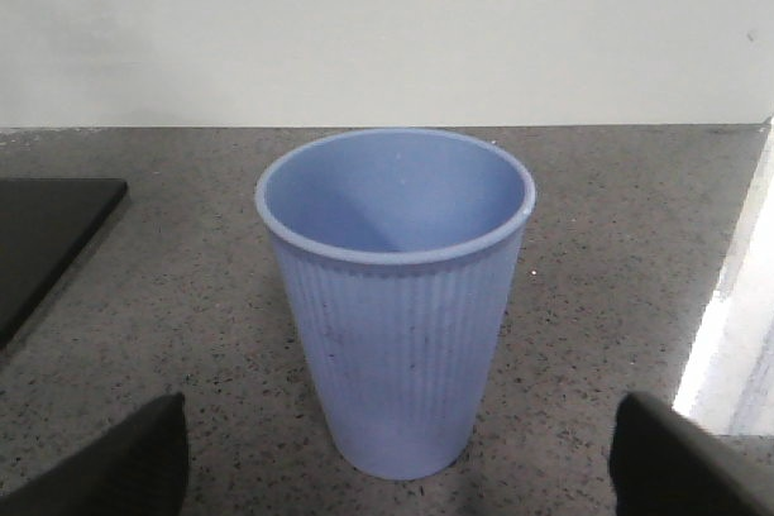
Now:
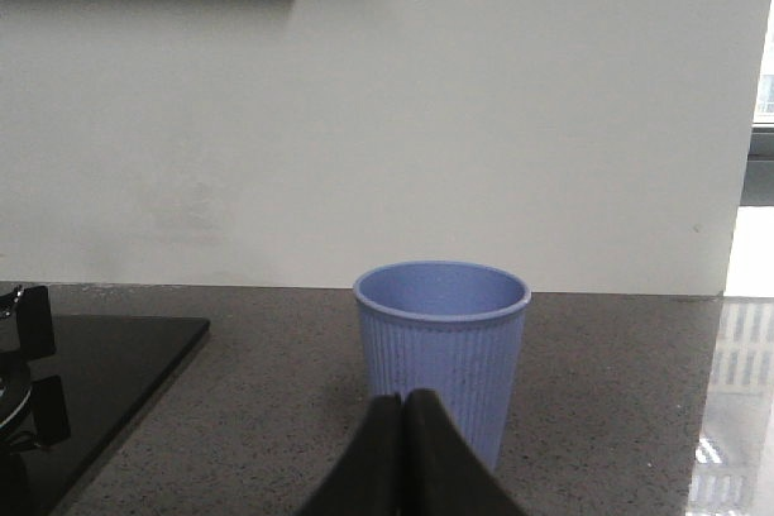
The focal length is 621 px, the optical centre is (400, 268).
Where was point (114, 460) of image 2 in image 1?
out of view
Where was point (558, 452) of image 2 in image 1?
[561, 369]
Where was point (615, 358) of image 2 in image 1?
[636, 221]
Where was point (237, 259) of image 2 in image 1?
[163, 93]
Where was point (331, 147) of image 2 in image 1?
out of view
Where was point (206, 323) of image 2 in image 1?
[123, 186]
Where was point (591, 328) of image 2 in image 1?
[607, 177]
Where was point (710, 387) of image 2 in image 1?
[755, 261]
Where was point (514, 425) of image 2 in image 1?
[505, 330]
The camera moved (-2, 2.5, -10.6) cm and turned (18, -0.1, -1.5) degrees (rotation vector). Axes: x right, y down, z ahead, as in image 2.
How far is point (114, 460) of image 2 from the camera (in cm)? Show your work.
Same point in image 1: out of view, so can't triangulate
Depth ≈ 33.7 cm
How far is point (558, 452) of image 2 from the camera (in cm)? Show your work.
Same point in image 1: (561, 369)
Lens distortion: small
Corrected for the turn = (561, 369) rotated by (-18, 0.1, 1.5) degrees = (574, 593)
Shift in y = 593 − 452 = 141 px
Pixels from centre = 593 − 268 = 325 px
Depth = (focal length × move down − pixels from centre × move ahead) ÷ shift = (621 × 2.5 − 325 × (-10.6)) ÷ 141 = (1552.5 − (-3445)) ÷ 141 = 4997.5 ÷ 141 = 35.4 cm
